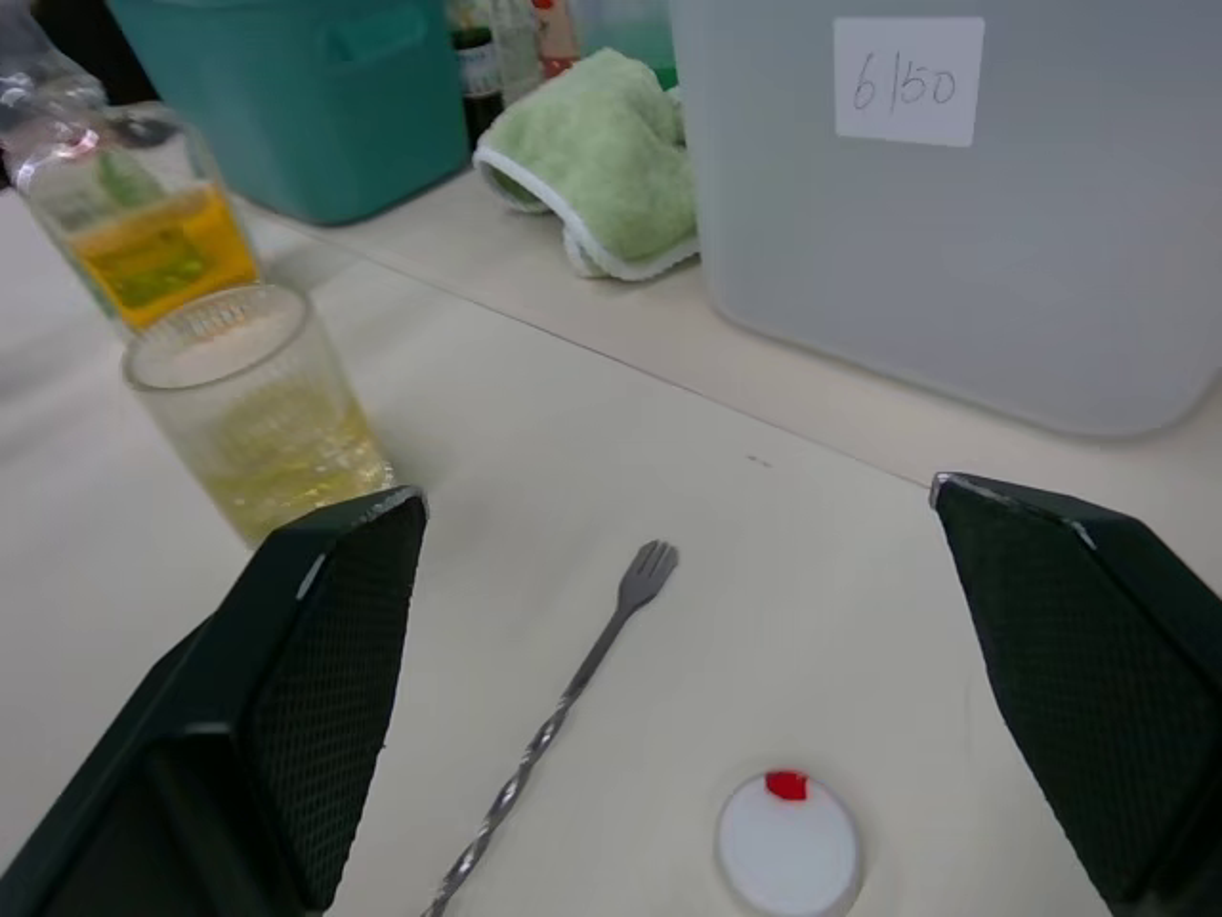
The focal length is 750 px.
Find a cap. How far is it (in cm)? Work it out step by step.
Pixel: (787, 841)
Edge pixels: (716, 843), (860, 843)
Size in pixels = 860 − 716 = 144 px
Physical size ≈ 3.6 cm
Distance = focal length × physical size / size in pixels = 750 × 3.6 / 144 = 18.8 cm
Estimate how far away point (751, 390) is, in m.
0.346
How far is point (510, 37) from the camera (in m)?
0.591
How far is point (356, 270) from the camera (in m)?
0.480
